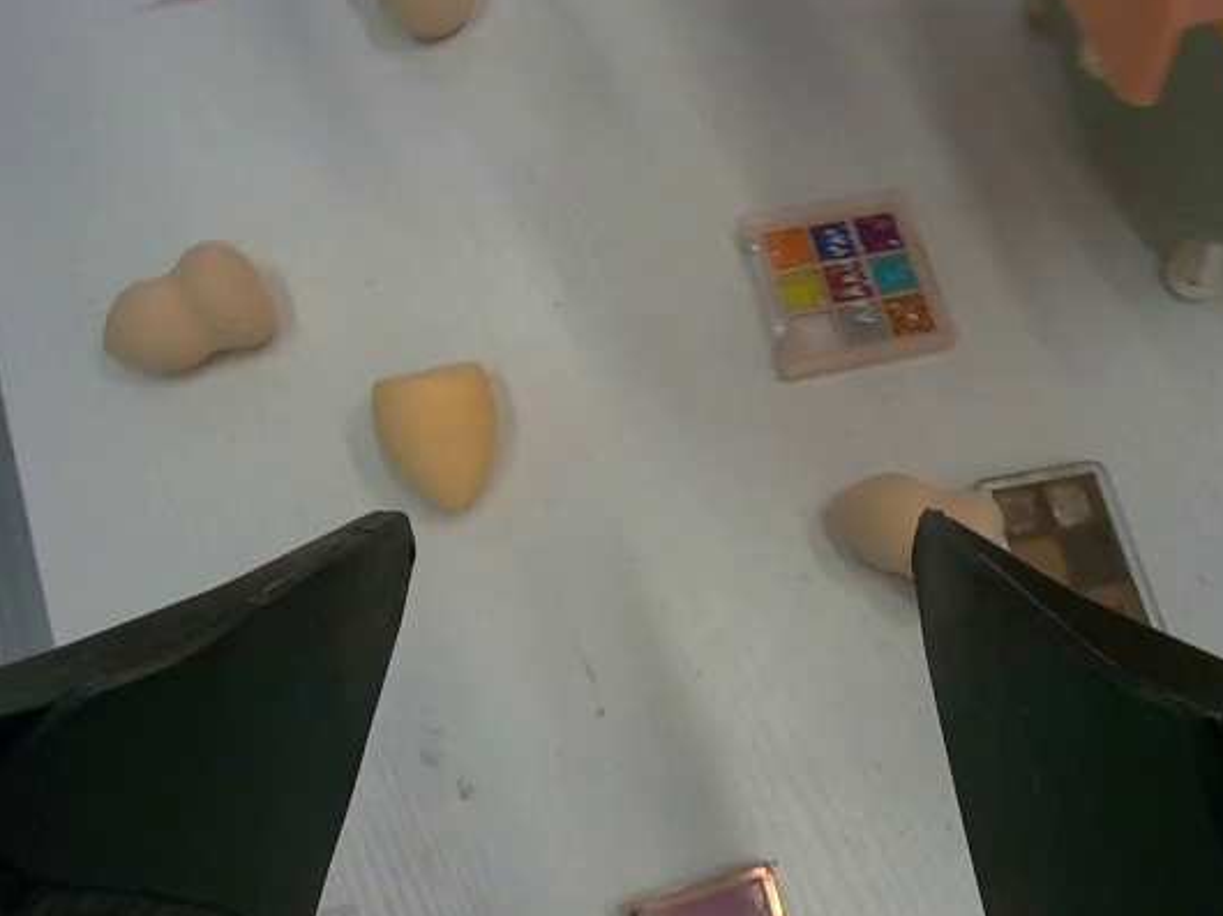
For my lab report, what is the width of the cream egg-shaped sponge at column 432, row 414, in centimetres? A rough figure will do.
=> 4
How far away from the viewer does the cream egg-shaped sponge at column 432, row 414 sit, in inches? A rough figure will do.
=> 11
